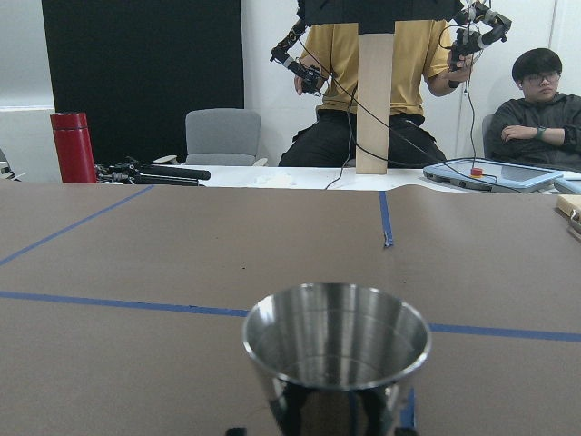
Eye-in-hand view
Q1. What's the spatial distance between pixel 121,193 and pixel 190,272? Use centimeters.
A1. 37.0 cm

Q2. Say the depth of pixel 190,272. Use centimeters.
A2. 41.6 cm

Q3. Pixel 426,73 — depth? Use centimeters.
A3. 161.3 cm

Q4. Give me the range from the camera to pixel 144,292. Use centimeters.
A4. 37.9 cm

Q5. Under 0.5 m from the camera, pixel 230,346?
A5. yes

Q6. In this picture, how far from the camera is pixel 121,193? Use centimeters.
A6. 71.9 cm

